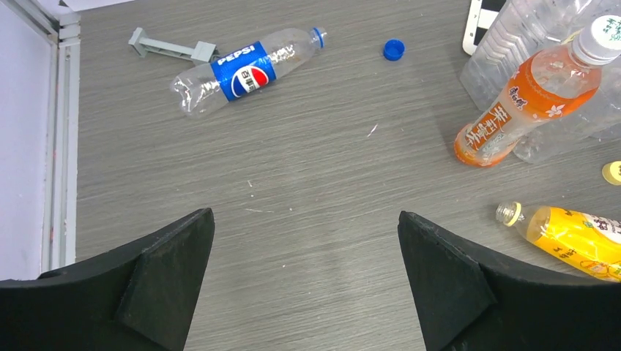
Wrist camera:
Question: Sweeping across the picture rightward, which of the yellow cap seen at (x=611, y=172) or the blue cap seen at (x=395, y=47) gets touched first?
Answer: the blue cap

Question: In a swap of the blue cap seen at (x=395, y=47) and the yellow bottle seen at (x=578, y=237), is the blue cap seen at (x=395, y=47)'s trip across the image toward the right or left?
Answer: right

Question: If the robot shifts sideways to the camera's left, does it go away from or toward the pepsi bottle seen at (x=214, y=83)?
Answer: toward

